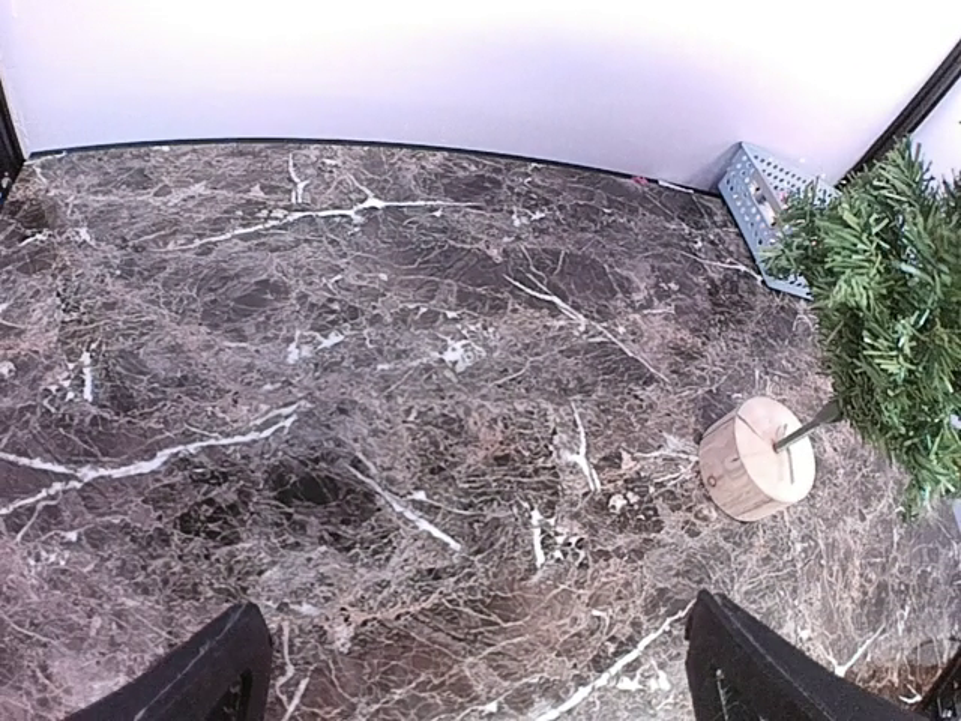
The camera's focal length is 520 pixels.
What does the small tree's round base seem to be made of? Light-coloured wood
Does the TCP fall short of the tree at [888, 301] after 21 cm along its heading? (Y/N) N
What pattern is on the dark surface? It has a marble-like pattern with white and tan veins.
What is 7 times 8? 7 times 8 is 56.
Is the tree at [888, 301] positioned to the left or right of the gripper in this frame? right
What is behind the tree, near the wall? A grey-blue object full of holes
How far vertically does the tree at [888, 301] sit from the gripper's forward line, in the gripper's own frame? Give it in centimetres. up: 3.7
